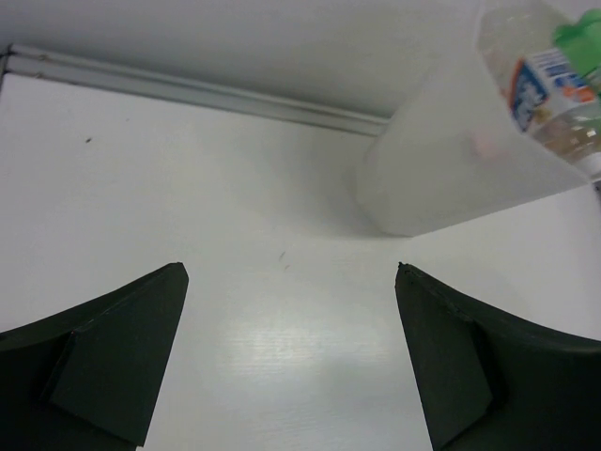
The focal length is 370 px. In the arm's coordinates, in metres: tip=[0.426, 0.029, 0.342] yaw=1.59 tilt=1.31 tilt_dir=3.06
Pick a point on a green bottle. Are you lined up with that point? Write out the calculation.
Green bottle: at (578, 39)
Spot straight below the gripper: (202, 349)
Error right in the picture ≈ 0.335 m
Error up in the picture ≈ 0.300 m
Picture right, in the arm's axes = (cos(yaw), sin(yaw)) = (cos(1.59), sin(1.59)) = (-0.019, 1.000)
Picture up, in the arm's axes = (-sin(yaw), cos(yaw)) = (-1.000, -0.019)
Move = error right × picture right + error up × picture up = 0.335 × (-0.019, 1.000) + 0.300 × (-1.000, -0.019) = (-0.306, 0.329) m
Target = tip + move = (0.426, 0.029) + (-0.306, 0.329) = (0.120, 0.358) m
Length of the move = √((-0.306)² + 0.329²) = 0.449 m
Lined up (within 0.02 m)? 0.449 ≥ 0.02, so no
